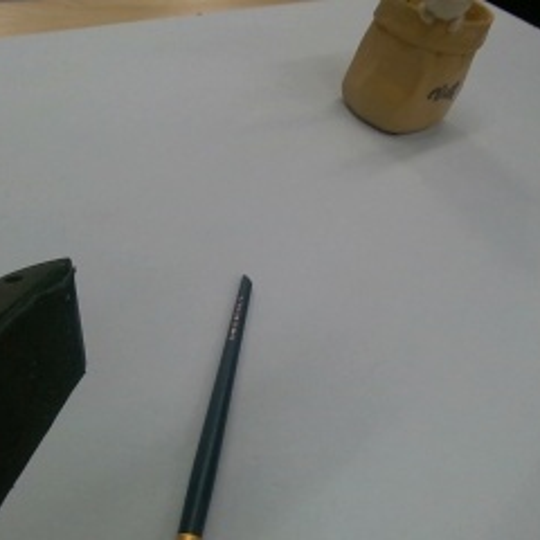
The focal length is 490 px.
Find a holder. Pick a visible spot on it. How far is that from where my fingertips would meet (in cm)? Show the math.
Where the fingertips would meet: pixel (315, 278), depth ≈ 11.2 cm
Holder: pixel (412, 68), depth ≈ 30.5 cm
Ahead = object depth − fingertip depth = 30.5 − 11.2 = 19.3 cm
Right of the fingertips ≈ 7.8 cm
Down from the fingertips ≈ -12.8 cm
Total distance = √(ahead² + right² + down²) = √(19.3² + 7.8² + (-12.8)²) = 24.4 cm
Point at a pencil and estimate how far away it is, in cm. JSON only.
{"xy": [219, 394], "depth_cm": 17.6}
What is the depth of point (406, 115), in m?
0.323
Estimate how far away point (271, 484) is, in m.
0.163
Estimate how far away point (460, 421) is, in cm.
19.5
